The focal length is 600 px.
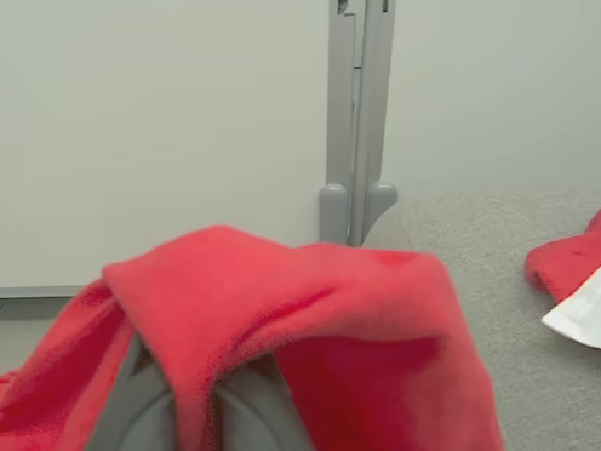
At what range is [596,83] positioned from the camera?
2.798 feet

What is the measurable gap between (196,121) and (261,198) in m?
0.149

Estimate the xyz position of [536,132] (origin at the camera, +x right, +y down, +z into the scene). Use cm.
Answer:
(31.0, -12.5, 87.8)

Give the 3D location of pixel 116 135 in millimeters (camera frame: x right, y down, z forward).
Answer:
(-261, -131, 820)

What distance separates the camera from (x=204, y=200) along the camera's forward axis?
0.878 m

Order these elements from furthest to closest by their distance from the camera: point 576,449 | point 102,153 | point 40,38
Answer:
point 102,153 → point 40,38 → point 576,449

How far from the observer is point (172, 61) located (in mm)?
785

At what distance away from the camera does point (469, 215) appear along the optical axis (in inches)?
21.10

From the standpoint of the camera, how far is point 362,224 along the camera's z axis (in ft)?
2.976

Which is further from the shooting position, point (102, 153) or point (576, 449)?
point (102, 153)

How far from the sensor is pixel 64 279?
91.3cm

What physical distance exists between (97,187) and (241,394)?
83.0 centimetres

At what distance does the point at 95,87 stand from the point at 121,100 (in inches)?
1.59

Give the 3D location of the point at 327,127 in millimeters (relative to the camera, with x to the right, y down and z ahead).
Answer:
(34, -135, 849)

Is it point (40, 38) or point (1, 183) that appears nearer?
point (40, 38)

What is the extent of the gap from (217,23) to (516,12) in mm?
372

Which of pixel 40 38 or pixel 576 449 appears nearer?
pixel 576 449

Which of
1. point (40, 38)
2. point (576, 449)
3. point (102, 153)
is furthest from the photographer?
point (102, 153)

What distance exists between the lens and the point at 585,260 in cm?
40.4

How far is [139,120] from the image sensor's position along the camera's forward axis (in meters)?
0.814

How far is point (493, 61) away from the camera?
2.719 feet

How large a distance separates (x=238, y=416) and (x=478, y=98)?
2.727 feet

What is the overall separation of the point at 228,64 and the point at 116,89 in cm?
15.7
